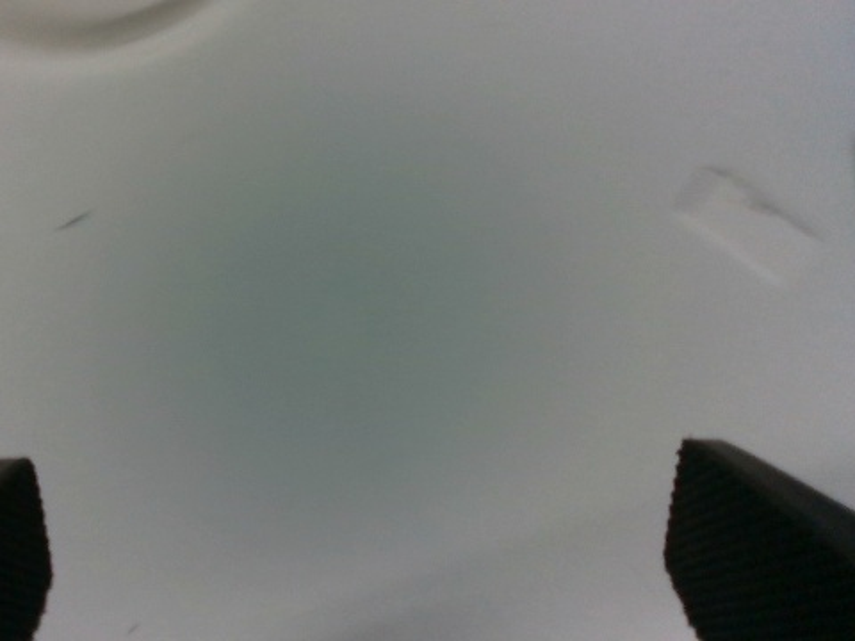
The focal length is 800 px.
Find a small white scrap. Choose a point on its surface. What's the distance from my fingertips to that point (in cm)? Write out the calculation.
Where the fingertips would meet: pixel (365, 541), depth ≈ 11.9 cm
Small white scrap: pixel (743, 225), depth ≈ 31.5 cm
Forward = object depth − fingertip depth = 31.5 − 11.9 = 19.6 cm
Right of the fingertips ≈ 15.9 cm
Down from the fingertips ≈ -7.1 cm
Distance = √(forward² + right² + down²) = √(19.6² + 15.9² + (-7.1)²) = 26.2 cm
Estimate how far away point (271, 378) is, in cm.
32.2
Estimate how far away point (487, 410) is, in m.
0.32
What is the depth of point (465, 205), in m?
0.32
